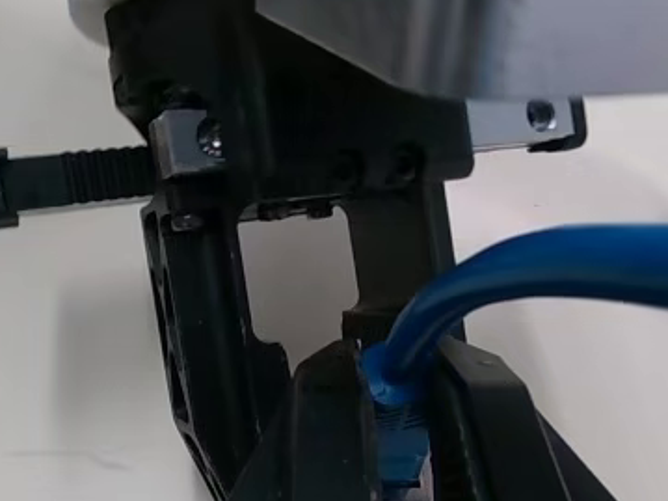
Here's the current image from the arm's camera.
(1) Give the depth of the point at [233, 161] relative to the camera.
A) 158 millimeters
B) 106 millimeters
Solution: B)
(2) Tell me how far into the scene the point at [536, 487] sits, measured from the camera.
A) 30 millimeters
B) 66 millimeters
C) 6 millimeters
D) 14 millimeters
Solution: B)
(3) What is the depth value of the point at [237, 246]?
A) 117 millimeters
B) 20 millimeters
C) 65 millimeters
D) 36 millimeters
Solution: A)
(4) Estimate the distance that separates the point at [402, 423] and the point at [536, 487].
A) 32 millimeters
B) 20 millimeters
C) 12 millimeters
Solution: A)
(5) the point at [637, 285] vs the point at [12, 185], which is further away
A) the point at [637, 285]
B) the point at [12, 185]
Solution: B)
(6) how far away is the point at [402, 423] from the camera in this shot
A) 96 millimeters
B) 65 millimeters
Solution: A)
